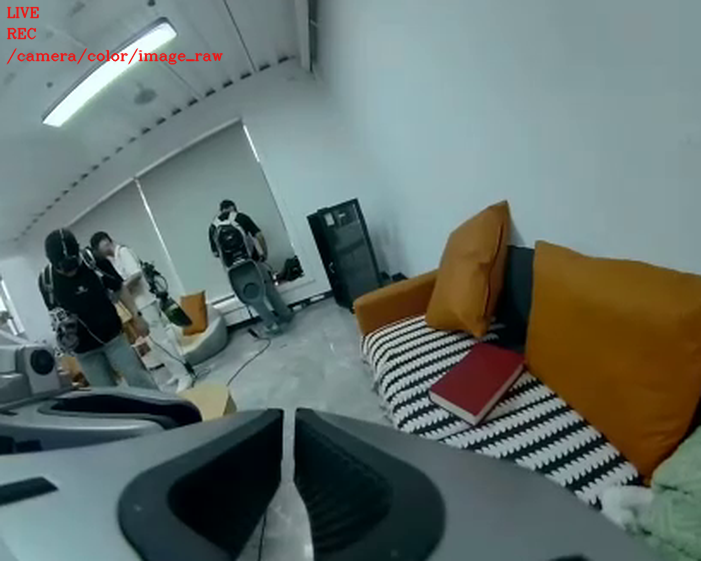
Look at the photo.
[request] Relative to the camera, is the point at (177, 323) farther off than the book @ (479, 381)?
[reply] yes
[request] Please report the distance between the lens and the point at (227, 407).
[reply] 0.92 m
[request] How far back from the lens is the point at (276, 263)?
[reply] 3.25 m
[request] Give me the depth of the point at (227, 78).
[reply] 2.36 m
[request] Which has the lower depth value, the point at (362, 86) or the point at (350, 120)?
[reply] the point at (362, 86)
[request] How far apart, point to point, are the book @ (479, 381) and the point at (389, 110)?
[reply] 1.63 m
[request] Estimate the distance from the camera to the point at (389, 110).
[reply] 1.56 m
